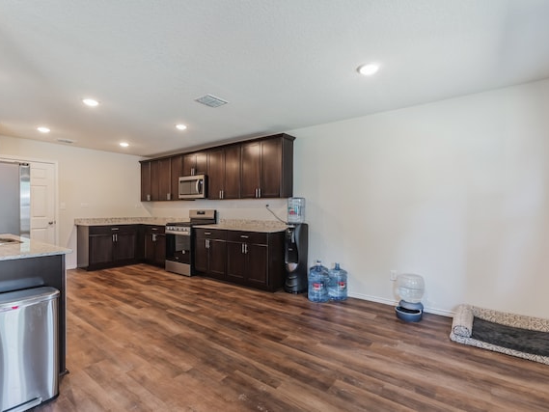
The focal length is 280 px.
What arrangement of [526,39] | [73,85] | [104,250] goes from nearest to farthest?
[526,39], [73,85], [104,250]

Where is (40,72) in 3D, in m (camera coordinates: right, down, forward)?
(-2.11, -1.20, 2.46)

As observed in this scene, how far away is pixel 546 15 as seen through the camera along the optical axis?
6.08ft

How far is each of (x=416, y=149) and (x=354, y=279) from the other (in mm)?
1855

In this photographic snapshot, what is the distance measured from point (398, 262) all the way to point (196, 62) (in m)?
3.17

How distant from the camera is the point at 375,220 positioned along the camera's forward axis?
372cm

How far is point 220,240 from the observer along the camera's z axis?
464cm

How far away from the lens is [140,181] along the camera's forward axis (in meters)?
6.61

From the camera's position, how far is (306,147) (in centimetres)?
434

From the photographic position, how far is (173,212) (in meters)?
6.36

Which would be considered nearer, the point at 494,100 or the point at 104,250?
the point at 494,100

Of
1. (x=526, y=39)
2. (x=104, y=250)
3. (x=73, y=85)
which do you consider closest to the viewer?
(x=526, y=39)

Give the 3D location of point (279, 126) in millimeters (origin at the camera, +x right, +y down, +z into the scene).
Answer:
(70, -1199, 4258)

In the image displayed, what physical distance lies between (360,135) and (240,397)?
3.29 metres

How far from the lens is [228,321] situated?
9.91 ft

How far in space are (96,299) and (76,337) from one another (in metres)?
1.14

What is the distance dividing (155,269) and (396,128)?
15.9 ft

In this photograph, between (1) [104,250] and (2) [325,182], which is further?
(1) [104,250]

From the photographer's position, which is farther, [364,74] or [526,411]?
[364,74]

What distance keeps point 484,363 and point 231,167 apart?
4030mm

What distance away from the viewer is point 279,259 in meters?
4.26

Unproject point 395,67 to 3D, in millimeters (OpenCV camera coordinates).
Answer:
(1043, -1204, 2464)

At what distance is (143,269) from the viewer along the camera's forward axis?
5.41 metres
